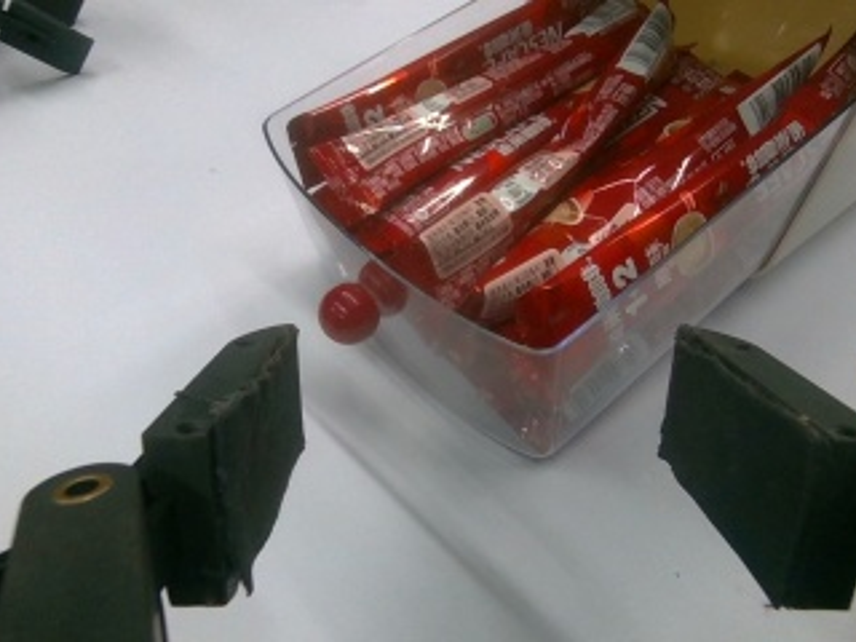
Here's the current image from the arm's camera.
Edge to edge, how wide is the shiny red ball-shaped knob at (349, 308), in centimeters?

1.6 cm

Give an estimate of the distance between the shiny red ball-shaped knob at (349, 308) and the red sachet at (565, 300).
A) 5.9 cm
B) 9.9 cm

A) 5.9 cm

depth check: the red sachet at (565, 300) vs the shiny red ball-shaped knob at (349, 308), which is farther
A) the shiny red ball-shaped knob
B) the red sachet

A) the shiny red ball-shaped knob

